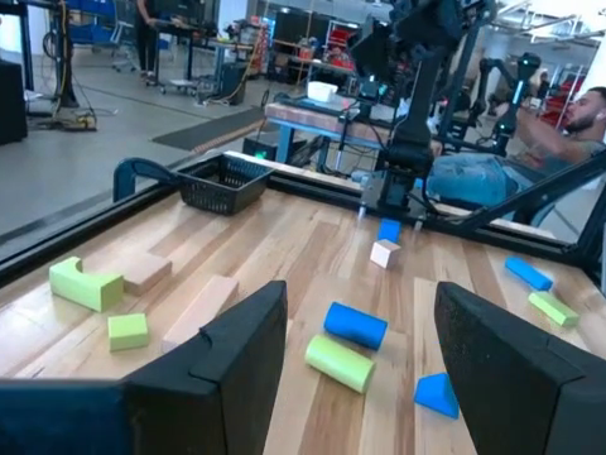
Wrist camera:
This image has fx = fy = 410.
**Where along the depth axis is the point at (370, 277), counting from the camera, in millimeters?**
The camera is 559 millimeters from the point at (370, 277).

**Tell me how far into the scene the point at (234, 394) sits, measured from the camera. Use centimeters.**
Approximately 6.2 centimeters.

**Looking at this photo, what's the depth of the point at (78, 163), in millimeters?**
About 3145 millimeters.

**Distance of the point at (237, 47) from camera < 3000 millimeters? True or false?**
False

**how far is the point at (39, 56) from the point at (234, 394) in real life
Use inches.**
Approximately 210.0 inches.

